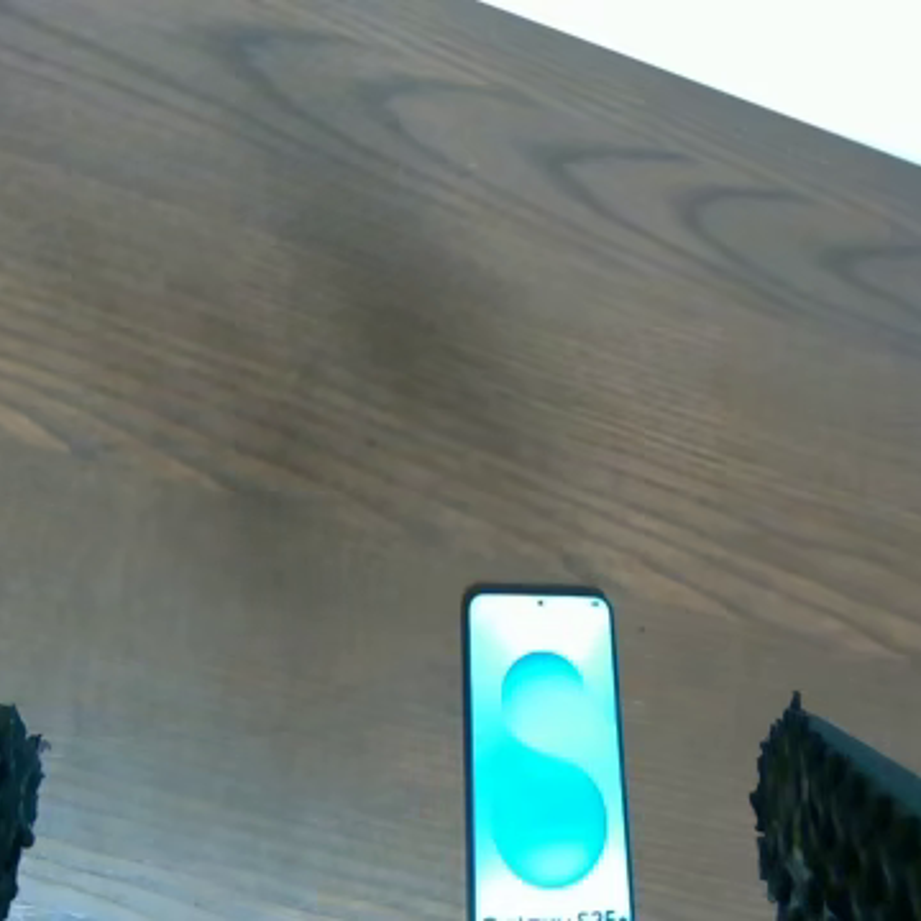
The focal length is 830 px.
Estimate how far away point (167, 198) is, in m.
0.42
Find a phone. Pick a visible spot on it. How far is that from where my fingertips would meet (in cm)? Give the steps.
Where the fingertips would meet: at (397, 755), depth ≈ 9.5 cm
Phone: at (548, 855), depth ≈ 36.7 cm
Ahead = object depth − fingertip depth = 36.7 − 9.5 = 27.2 cm
Right of the fingertips ≈ 6.4 cm
Down from the fingertips ≈ 14.1 cm
Straight-line distance = √(ahead² + right² + down²) = √(27.2² + 6.4² + 14.1²) = 31.3 cm
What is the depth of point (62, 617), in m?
0.35
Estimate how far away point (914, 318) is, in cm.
53.0
